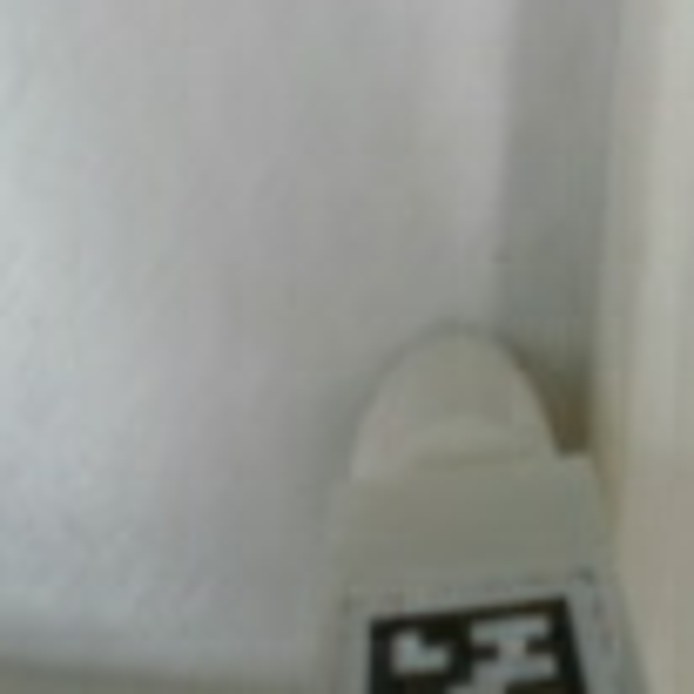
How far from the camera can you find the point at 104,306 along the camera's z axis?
0.522ft

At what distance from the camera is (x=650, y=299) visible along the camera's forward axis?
130mm

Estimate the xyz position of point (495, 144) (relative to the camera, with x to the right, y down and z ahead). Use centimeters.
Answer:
(2.1, -1.7, 15.4)

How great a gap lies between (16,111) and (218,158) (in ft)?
0.087

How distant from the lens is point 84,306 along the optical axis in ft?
0.522

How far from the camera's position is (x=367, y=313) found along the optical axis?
0.518 feet

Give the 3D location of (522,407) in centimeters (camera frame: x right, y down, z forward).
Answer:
(2.4, 0.5, 14.7)

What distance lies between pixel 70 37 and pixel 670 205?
82mm

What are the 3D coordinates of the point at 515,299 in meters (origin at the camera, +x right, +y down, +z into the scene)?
(0.025, -0.004, 0.157)

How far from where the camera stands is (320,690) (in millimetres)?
99

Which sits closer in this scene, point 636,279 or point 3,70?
point 636,279

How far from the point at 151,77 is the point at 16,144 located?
1.9 centimetres

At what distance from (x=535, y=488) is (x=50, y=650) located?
81mm

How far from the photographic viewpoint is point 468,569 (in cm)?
11.0

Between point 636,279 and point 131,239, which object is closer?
point 636,279

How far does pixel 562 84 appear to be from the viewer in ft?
0.499

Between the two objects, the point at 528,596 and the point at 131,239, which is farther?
the point at 131,239

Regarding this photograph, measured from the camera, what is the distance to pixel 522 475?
12.3 cm

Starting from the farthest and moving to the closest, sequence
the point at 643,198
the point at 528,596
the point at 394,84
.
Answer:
the point at 394,84, the point at 643,198, the point at 528,596

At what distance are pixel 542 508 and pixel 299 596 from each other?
5.6cm

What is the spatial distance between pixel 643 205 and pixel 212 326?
0.063 metres

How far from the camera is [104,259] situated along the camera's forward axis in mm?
158

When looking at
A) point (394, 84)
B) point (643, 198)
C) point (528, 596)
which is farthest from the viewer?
point (394, 84)
